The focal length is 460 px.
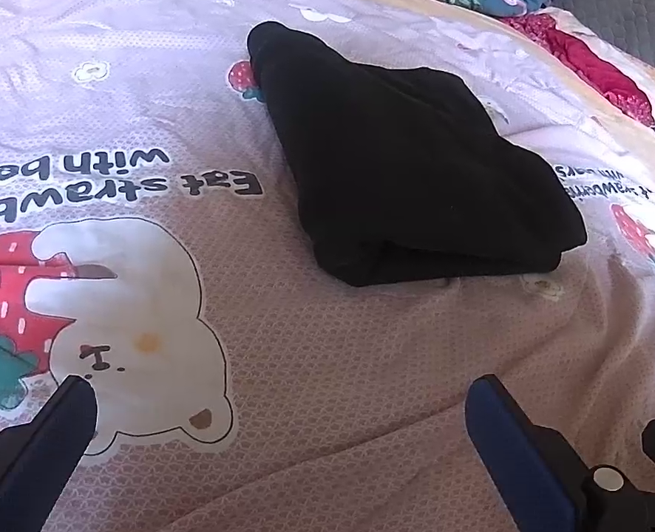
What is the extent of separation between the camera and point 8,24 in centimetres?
33.6

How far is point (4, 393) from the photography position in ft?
0.486

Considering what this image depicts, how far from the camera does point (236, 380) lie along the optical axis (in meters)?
0.190

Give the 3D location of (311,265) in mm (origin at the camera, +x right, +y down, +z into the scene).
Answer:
(-9, 0, 257)

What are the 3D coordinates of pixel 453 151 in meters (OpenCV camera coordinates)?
(0.082, -0.072, 0.278)

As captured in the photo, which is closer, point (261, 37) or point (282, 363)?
point (282, 363)

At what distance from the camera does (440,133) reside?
292mm

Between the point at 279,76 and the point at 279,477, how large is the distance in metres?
0.269

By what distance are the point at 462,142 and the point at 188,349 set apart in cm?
22.0

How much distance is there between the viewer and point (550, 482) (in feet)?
0.229

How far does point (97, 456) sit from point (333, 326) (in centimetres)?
12.9

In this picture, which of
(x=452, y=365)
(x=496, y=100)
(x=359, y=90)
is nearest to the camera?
(x=452, y=365)

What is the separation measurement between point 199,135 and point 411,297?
191mm

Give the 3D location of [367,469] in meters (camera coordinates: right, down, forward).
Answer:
(0.018, 0.085, 0.176)

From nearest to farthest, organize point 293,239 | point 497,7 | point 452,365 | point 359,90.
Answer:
point 452,365 → point 293,239 → point 359,90 → point 497,7

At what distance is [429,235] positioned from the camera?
0.243 metres

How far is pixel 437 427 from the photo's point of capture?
0.649 feet

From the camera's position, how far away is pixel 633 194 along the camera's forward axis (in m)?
0.494

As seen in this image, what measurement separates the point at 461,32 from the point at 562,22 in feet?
2.124

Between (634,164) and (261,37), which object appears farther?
(634,164)

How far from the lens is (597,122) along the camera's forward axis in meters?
0.615

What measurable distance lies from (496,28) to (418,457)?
1.158 m
